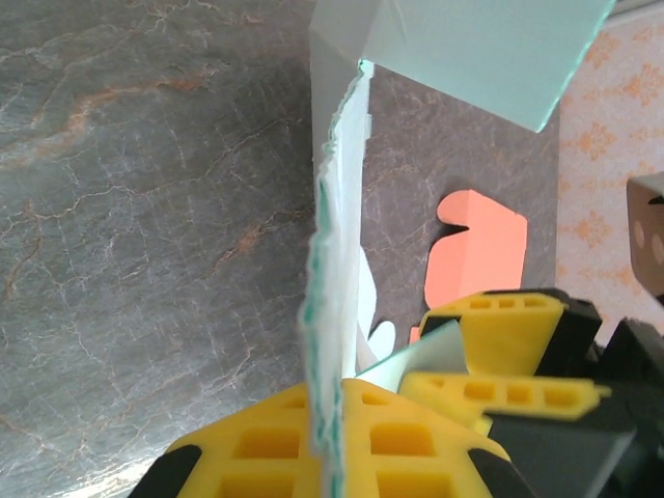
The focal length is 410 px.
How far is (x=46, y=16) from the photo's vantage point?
0.187 metres

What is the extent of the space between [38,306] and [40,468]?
0.079m

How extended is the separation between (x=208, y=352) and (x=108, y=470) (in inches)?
3.08

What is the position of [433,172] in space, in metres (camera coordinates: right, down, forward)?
(0.105, -0.076, 0.403)

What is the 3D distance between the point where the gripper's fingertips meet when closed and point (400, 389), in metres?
0.067

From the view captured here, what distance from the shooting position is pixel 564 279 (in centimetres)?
66.5

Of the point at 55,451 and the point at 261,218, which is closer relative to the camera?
the point at 55,451

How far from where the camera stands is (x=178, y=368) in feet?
0.784

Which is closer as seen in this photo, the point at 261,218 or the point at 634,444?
the point at 634,444

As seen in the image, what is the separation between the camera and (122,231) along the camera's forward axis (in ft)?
0.704

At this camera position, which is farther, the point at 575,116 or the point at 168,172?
the point at 575,116

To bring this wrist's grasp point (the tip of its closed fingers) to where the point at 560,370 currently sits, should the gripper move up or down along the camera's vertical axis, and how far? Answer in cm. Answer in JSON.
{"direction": "down", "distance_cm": 2.1}

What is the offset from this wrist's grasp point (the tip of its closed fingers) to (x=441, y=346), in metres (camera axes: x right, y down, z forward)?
(0.043, 0.003, 0.064)

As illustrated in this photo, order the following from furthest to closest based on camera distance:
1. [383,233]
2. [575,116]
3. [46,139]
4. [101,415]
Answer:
1. [575,116]
2. [383,233]
3. [101,415]
4. [46,139]

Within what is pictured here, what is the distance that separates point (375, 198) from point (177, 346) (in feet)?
0.642

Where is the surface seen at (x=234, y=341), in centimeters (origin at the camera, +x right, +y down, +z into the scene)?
(-5.9, 5.9, 26.3)

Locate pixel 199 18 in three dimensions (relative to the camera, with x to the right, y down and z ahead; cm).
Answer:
(-7.4, -13.5, 23.6)

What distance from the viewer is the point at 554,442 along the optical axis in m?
0.116

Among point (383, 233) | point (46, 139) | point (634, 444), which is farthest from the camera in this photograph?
point (383, 233)

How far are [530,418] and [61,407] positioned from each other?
209 mm

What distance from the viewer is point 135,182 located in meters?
0.217

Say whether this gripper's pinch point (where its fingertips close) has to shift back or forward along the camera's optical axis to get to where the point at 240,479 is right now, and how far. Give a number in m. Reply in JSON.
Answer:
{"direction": "back", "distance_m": 0.036}

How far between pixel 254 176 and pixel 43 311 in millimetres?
139

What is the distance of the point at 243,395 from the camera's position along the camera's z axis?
10.59 inches

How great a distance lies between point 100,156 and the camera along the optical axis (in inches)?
8.08

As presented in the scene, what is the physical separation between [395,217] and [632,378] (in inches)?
9.37

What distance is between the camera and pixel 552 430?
0.115 m
